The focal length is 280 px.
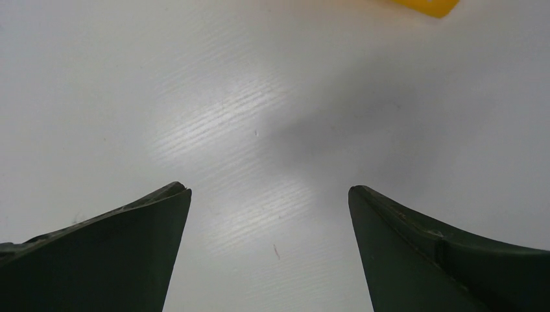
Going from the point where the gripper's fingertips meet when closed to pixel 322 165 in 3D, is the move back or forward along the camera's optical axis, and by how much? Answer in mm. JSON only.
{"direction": "forward", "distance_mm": 93}

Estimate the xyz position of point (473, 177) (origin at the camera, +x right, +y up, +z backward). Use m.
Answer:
(0.167, -0.019, -0.231)

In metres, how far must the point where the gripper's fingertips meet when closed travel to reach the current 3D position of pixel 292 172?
0.099

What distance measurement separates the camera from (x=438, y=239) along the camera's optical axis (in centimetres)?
7.3

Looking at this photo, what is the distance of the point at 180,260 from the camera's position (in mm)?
277

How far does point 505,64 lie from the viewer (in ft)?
0.694

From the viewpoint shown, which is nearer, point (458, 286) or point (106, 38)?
point (458, 286)

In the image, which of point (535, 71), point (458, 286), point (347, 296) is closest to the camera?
point (458, 286)

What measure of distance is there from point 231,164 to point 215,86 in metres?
0.069

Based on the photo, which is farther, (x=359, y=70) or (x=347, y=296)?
(x=347, y=296)

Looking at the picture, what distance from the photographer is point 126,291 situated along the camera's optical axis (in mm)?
87

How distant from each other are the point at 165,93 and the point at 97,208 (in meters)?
0.136

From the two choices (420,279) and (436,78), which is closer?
(420,279)

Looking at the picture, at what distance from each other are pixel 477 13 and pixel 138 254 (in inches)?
10.51

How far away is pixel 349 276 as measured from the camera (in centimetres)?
26.1

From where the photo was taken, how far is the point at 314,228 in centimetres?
25.5

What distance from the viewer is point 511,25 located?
206mm

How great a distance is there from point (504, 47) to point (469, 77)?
0.031 metres

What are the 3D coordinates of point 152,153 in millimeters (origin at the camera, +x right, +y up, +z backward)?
(-111, 2, -256)

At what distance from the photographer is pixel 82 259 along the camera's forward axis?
2.59 inches

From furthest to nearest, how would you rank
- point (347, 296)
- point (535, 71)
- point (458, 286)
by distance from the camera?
point (347, 296), point (535, 71), point (458, 286)

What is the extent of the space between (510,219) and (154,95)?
1.061 ft

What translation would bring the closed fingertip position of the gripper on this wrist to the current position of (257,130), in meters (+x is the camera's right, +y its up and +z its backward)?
(-0.011, 0.039, -0.093)

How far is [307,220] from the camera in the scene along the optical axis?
25.4cm

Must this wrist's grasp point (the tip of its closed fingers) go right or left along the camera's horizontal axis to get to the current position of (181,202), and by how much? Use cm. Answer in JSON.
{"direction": "left", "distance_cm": 4.2}

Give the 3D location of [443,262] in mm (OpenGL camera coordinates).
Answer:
(42, -26, -68)
